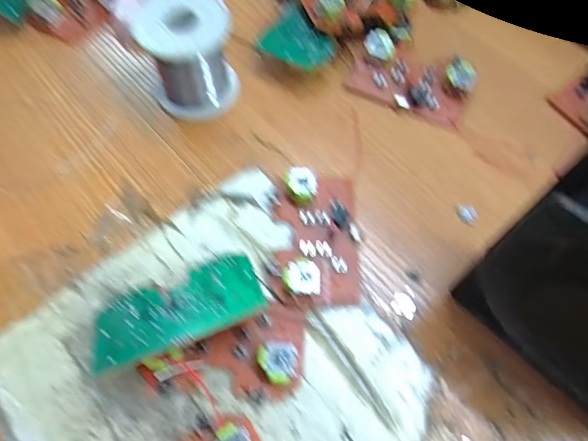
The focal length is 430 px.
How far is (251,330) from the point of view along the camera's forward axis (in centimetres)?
24.7

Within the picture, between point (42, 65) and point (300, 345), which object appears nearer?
point (300, 345)

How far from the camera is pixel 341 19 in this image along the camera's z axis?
0.32m

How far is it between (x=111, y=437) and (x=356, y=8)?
33.3 cm

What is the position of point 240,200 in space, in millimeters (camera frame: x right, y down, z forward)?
(-36, -13, 290)

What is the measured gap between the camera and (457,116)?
12.75 inches

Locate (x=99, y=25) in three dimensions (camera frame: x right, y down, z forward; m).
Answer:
(-0.162, -0.162, 0.358)

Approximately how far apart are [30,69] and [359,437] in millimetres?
349

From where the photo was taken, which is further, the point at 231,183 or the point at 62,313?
the point at 231,183

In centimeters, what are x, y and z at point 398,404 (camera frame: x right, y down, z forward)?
(5.7, 10.1, 23.7)

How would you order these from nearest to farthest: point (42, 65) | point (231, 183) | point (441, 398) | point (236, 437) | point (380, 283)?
point (236, 437)
point (441, 398)
point (380, 283)
point (231, 183)
point (42, 65)

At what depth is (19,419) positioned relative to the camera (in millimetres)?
231

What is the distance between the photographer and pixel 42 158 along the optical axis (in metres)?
0.30

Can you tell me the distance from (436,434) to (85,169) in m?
0.28

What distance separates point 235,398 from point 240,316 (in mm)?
53

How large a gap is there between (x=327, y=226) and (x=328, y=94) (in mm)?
113

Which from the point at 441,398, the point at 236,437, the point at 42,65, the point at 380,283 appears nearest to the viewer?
the point at 236,437

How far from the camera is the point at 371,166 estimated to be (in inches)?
12.06

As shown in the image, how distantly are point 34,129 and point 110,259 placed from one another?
0.12 m

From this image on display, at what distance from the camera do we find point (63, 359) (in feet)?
0.80

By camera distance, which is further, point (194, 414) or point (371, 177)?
point (371, 177)

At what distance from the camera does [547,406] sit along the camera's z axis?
0.784ft

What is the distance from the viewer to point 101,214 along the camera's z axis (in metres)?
0.28
